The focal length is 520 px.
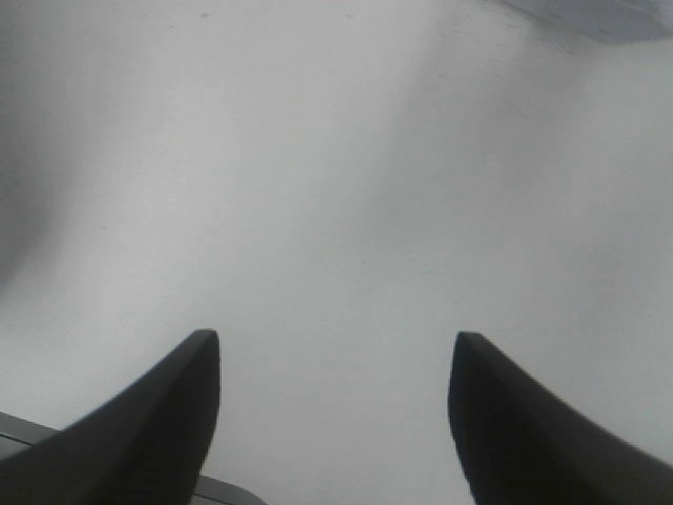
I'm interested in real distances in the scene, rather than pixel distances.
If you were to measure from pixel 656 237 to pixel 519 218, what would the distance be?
2.98 inches

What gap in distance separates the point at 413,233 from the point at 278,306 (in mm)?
85

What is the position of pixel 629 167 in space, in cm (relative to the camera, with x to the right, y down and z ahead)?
(15.2, -3.4, 27.6)

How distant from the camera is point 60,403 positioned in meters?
0.305

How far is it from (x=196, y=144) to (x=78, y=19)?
0.078 metres

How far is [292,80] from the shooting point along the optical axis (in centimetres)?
25.9

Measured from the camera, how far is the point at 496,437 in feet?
0.316

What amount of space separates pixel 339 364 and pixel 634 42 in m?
0.226

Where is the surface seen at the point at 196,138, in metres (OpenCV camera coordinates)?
(-0.071, -0.048, 0.266)

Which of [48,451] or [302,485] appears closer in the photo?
[48,451]

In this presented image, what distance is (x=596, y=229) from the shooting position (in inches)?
11.19

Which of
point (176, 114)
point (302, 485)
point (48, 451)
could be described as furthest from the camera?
point (302, 485)

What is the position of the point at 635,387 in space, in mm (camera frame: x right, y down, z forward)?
(174, 89, 309)

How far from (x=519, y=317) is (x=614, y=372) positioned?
68 millimetres

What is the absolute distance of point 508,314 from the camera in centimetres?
29.5

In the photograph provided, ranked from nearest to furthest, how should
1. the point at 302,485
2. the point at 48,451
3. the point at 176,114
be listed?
the point at 48,451, the point at 176,114, the point at 302,485

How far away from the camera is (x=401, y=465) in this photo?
1.052 feet

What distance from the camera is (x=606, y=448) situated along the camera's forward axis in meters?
0.078

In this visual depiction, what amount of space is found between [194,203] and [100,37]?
0.090m

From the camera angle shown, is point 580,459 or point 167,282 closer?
point 580,459

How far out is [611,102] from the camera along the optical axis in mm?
266

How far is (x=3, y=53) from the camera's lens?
0.259m
